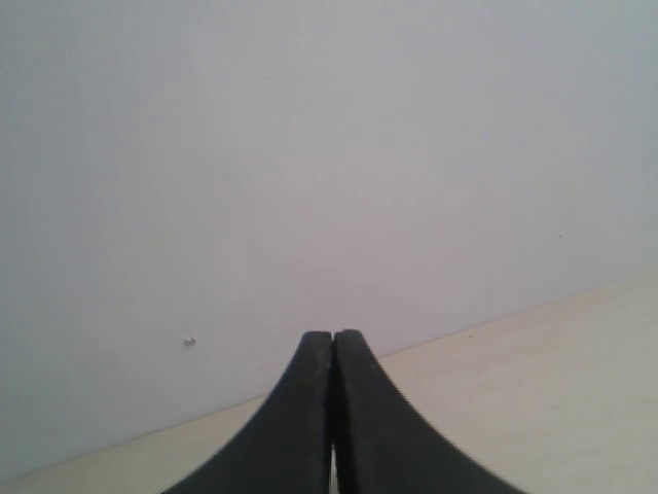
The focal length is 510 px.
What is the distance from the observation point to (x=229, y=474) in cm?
6.4

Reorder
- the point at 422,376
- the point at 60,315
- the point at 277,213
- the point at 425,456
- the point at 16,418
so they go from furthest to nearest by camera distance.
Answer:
the point at 16,418, the point at 60,315, the point at 277,213, the point at 422,376, the point at 425,456

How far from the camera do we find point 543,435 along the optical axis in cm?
44.4

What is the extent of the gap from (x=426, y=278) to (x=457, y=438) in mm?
231

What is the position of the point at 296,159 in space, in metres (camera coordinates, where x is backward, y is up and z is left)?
(-0.650, 0.087, 0.040)

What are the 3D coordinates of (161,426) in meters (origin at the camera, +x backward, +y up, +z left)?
(-0.818, -0.319, 0.265)

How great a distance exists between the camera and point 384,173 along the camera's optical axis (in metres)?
0.640

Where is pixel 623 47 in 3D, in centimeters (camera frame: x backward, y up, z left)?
(-55.7, 19.5, -32.2)

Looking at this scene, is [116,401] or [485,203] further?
[116,401]

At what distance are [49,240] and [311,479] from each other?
791 mm

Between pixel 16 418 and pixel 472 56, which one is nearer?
pixel 472 56

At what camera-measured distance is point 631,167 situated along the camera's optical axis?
59.5cm

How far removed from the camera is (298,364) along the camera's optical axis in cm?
9.7

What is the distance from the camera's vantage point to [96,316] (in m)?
0.775

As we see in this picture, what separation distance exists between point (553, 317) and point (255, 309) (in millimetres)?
395

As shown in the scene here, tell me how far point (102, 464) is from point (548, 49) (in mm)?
856

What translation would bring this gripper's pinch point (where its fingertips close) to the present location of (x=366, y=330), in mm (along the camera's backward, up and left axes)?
(-594, -112, -53)

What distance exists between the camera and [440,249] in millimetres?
662

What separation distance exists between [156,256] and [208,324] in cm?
12.4

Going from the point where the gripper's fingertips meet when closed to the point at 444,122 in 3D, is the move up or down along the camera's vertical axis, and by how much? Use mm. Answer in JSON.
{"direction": "up", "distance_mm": 158}

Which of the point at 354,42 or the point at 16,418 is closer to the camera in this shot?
the point at 354,42

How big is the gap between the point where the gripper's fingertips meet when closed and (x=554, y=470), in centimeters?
37.0

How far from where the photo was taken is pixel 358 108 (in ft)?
2.028

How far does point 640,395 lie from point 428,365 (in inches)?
9.77

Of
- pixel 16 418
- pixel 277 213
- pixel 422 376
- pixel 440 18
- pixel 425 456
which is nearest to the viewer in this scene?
pixel 425 456

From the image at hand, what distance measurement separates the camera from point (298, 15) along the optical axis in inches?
23.42

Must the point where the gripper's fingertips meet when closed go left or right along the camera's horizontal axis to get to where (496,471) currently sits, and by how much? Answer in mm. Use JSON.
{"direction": "right", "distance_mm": 140}
